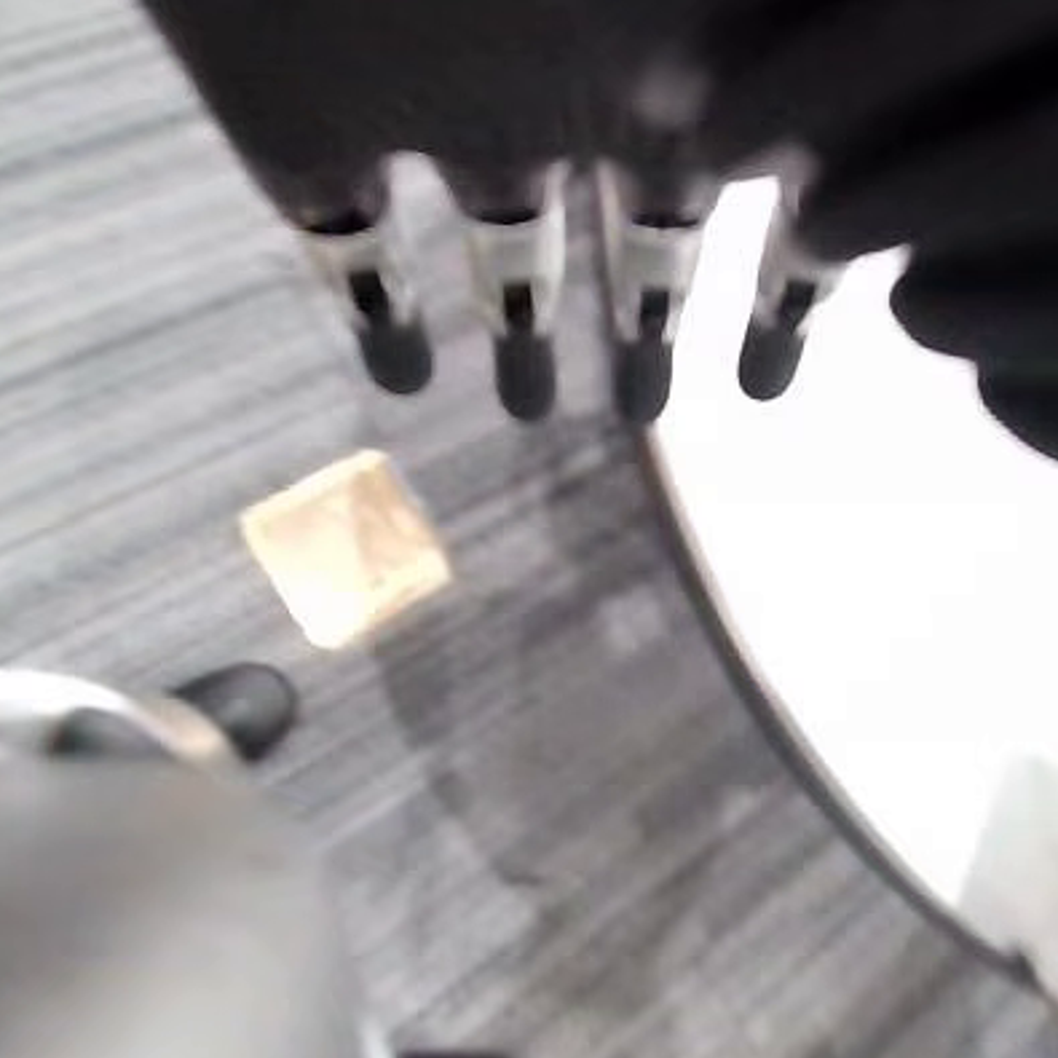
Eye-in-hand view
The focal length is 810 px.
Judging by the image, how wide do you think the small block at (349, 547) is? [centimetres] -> 11.9 centimetres
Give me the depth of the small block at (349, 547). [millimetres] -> 579 millimetres
